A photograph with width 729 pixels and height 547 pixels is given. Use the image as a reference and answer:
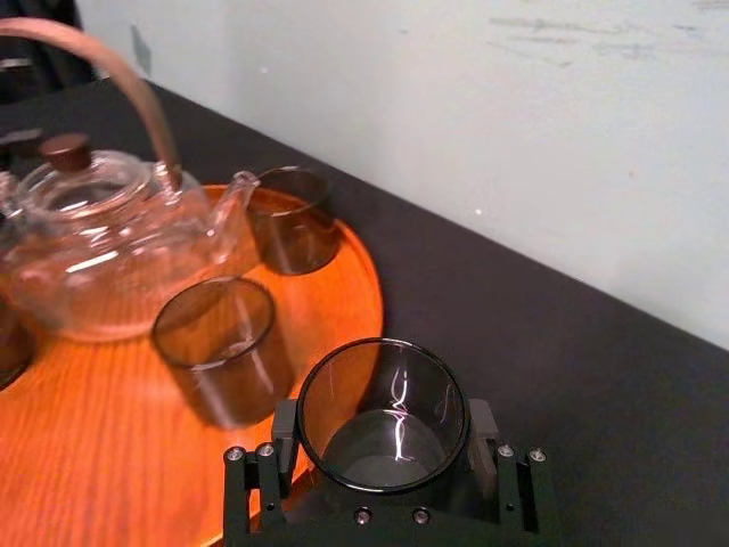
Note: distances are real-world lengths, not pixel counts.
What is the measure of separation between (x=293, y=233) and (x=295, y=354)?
0.092 meters

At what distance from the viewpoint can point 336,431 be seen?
19.7 cm

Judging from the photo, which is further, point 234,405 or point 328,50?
point 328,50

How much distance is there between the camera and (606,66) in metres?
0.270

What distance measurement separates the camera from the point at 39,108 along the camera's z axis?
679 mm

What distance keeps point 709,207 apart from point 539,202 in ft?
0.359

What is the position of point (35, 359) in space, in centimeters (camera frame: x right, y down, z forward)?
(-22.4, 5.4, 30.0)

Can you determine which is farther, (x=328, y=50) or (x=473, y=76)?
(x=328, y=50)

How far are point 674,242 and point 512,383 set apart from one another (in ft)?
0.476

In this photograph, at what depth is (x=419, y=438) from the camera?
194mm

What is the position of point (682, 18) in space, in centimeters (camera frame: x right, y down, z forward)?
(16.7, -13.8, 23.5)

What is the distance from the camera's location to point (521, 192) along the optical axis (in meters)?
0.357

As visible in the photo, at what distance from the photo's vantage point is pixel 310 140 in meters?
0.519

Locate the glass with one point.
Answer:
[382, 400]

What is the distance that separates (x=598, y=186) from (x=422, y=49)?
0.172 metres

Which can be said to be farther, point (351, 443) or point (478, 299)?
point (478, 299)

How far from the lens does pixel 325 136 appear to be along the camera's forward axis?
496 millimetres

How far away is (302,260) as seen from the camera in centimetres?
34.5
